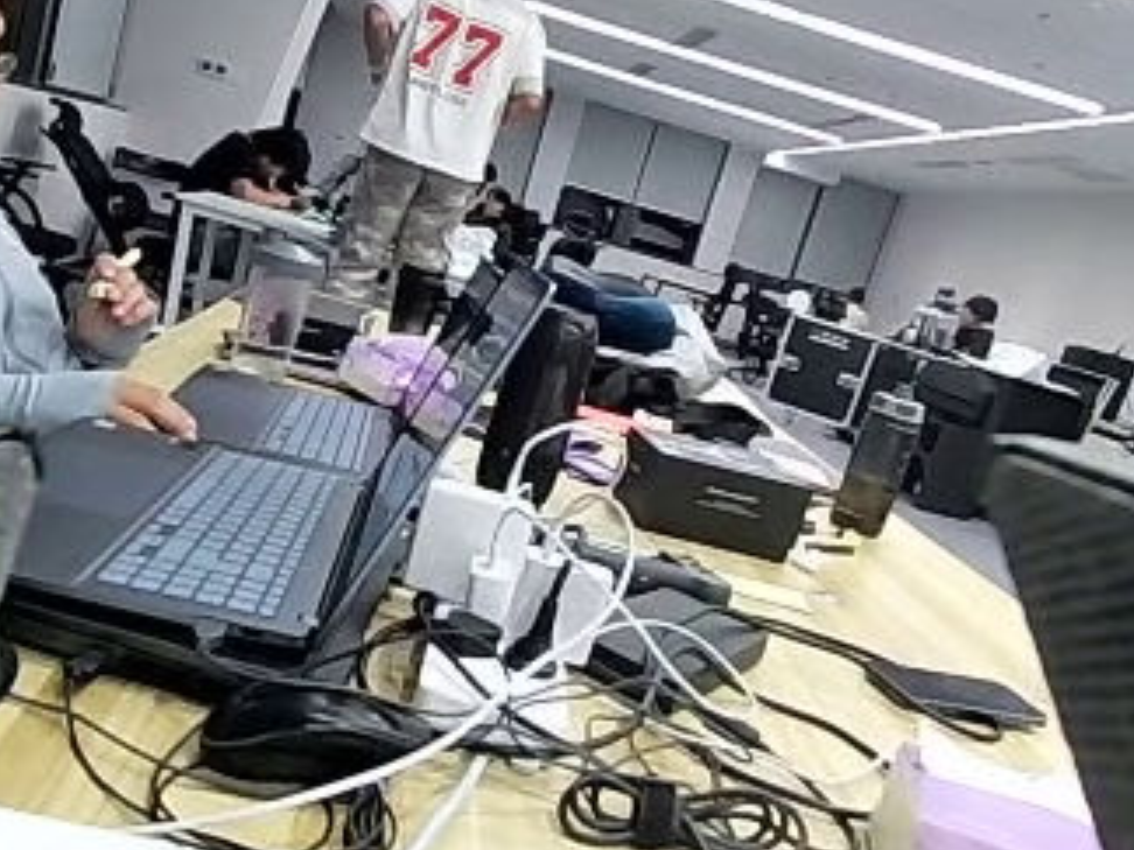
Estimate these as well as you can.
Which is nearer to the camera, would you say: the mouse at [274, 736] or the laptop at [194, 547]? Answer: The mouse.
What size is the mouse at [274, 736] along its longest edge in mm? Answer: Approximately 118 mm.
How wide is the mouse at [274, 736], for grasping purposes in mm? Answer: About 46 mm, judging by the image.
